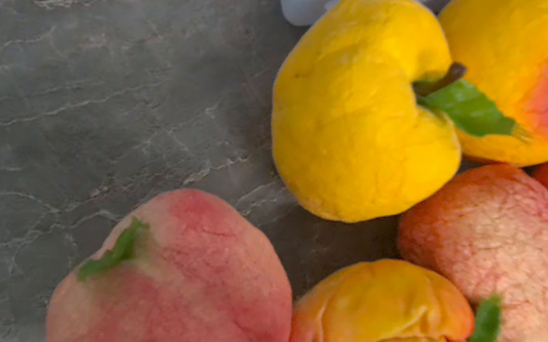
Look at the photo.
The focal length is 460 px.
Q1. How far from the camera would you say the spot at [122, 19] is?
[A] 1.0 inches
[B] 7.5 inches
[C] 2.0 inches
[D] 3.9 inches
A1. [B] 7.5 inches

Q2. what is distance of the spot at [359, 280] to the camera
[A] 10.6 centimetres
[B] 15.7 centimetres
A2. [B] 15.7 centimetres

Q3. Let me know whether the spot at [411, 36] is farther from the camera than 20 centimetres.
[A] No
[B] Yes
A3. [A] No

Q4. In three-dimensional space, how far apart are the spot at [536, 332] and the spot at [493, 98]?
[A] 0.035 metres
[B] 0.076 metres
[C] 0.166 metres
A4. [B] 0.076 metres

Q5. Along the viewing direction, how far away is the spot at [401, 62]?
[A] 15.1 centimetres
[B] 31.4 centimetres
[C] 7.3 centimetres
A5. [A] 15.1 centimetres

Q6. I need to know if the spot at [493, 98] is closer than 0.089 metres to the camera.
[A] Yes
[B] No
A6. [B] No

